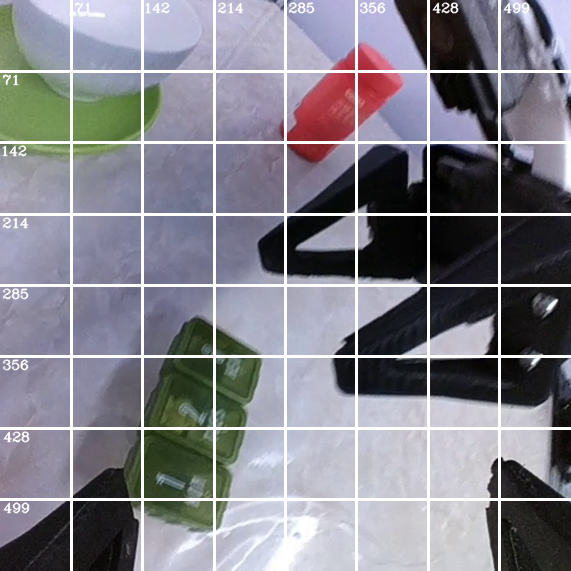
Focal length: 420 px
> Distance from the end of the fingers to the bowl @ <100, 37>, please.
About 20.6 cm straight-line.
